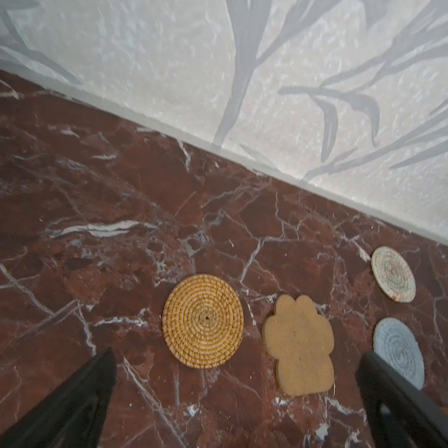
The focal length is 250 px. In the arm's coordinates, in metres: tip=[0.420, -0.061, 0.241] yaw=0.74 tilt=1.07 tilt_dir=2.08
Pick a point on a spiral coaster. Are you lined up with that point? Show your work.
Spiral coaster: at (203, 316)
Spot straight below the gripper: (151, 384)
Error right in the picture ≈ 0.051 m
Error up in the picture ≈ 0.070 m
Picture right, in the arm's axes = (cos(yaw), sin(yaw)) = (cos(0.74), sin(0.74)) = (0.738, 0.674)
Picture up, in the arm's axes = (-sin(yaw), cos(yaw)) = (-0.674, 0.738)
Move = error right × picture right + error up × picture up = 0.051 × (0.738, 0.674) + 0.070 × (-0.674, 0.738) = (-0.010, 0.086) m
New position = tip + move = (0.420, -0.061) + (-0.010, 0.086) = (0.410, 0.025) m
Distance to move = √((-0.010)² + 0.086²) = 0.087 m
Lined up (within 0.02 m)? 0.087 ≥ 0.02, so no
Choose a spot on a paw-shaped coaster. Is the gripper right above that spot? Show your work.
Paw-shaped coaster: at (297, 333)
Spot straight below the gripper: (151, 384)
Error right in the picture ≈ 0.191 m
Error up in the picture ≈ 0.059 m
Picture right, in the arm's axes = (cos(yaw), sin(yaw)) = (cos(0.74), sin(0.74)) = (0.738, 0.674)
Picture up, in the arm's axes = (-sin(yaw), cos(yaw)) = (-0.674, 0.738)
Move = error right × picture right + error up × picture up = 0.191 × (0.738, 0.674) + 0.059 × (-0.674, 0.738) = (0.101, 0.172) m
New position = tip + move = (0.420, -0.061) + (0.101, 0.172) = (0.521, 0.111) m
Distance to move = √(0.101² + 0.172²) = 0.199 m
Lined up (within 0.02 m)? 0.199 ≥ 0.02, so no
